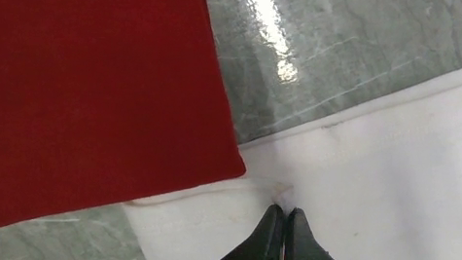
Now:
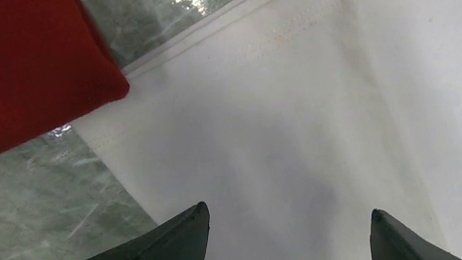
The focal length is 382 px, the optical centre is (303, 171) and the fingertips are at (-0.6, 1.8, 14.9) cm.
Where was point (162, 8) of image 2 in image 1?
[280, 106]
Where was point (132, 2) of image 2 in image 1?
[260, 98]
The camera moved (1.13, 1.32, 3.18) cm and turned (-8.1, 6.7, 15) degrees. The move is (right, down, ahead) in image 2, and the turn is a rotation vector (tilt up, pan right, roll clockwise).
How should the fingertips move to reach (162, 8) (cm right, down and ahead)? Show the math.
In image 1: (280, 106)
Lens distortion: small
With the camera's turn undone = (280, 106) rotated by (8.1, -6.7, -15) degrees = (209, 62)
Shift in y = 62 − 8 = 54 px
Pixels from centre = 62 − 171 = -109 px
Depth = (focal length × move down − pixels from centre × move ahead) ÷ shift = (382 × 1.32 − (-109) × 3.18) ÷ 54 = (504.24 − (-346.62)) ÷ 54 = 850.86 ÷ 54 = 15.8 cm
Right of the camera = (x − centre x) × depth ÷ focal length = (162 − 303) × 15.8 ÷ 382 = -5.8 cm
Down from the camera = (y − centre y) × depth ÷ focal length = (8 − 171) × 15.8 ÷ 382 = -6.7 cm
From the fingertips = (right, down, depth) − fingertips = (-5.8, -6.7, 15.8) − (-0.6, 1.8, 14.9) = (-5.2, -8.5, 0.9) cm
Is that point where the fingertips would close? no
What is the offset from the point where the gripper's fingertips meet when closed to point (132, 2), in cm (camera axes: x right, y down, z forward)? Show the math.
In image 1: (260, 98)
Lens distortion: small
With the camera's turn undone = (260, 98) rotated by (8.1, -6.7, -15) degrees = (186, 59)
Shift in y = 59 − 2 = 57 px
Pixels from centre = 59 − 171 = -112 px
Depth = (focal length × move down − pixels from centre × move ahead) ÷ shift = (382 × 1.32 − (-112) × 3.18) ÷ 57 = (504.24 − (-356.16)) ÷ 57 = 860.4 ÷ 57 = 15.1 cm
Right of the camera = (x − centre x) × depth ÷ focal length = (132 − 303) × 15.1 ÷ 382 = -6.8 cm
Down from the camera = (y − centre y) × depth ÷ focal length = (2 − 171) × 15.1 ÷ 382 = -6.7 cm
From the fingertips = (right, down, depth) − fingertips = (-6.8, -6.7, 15.1) − (-0.6, 1.8, 14.9) = (-6.2, -8.5, 0.2) cm
Is that point where the fingertips would close? no
